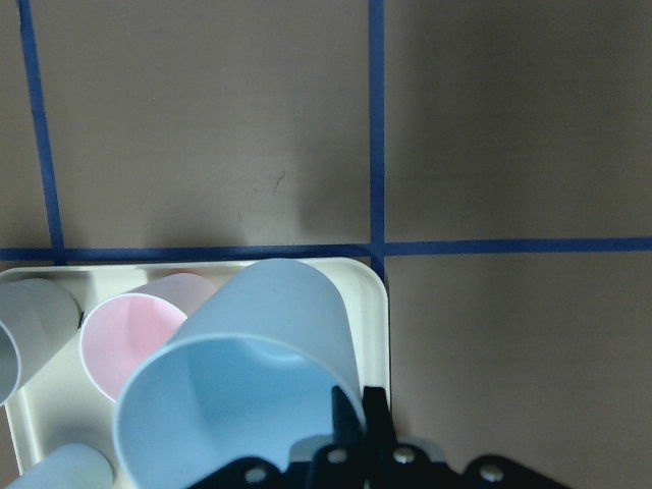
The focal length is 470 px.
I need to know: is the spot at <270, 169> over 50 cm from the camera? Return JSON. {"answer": false}
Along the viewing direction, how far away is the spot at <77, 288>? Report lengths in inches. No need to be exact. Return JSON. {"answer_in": 14}
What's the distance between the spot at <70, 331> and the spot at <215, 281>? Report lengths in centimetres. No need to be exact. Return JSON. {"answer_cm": 11}
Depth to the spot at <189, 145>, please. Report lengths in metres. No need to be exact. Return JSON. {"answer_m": 0.33}
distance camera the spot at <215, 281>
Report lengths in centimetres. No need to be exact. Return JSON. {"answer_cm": 35}
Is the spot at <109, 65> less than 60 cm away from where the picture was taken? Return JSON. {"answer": true}
